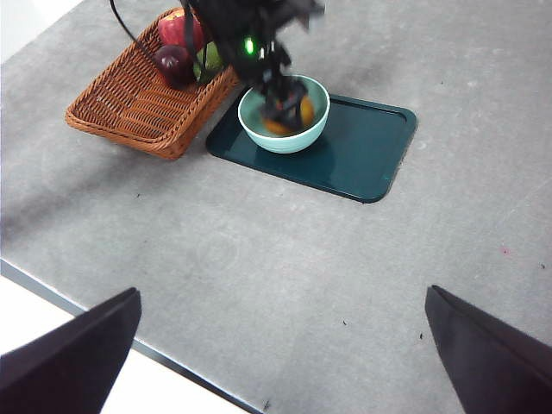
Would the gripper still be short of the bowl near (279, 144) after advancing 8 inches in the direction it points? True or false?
True

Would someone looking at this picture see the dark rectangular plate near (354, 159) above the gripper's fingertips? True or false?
True.

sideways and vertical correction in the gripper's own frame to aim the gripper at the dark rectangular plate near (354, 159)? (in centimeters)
The gripper should go 9.3 centimeters to the right and 5.6 centimeters down.

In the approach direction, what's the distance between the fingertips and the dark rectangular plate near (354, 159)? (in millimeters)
390 millimeters from the fingertips.

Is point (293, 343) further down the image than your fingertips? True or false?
True.

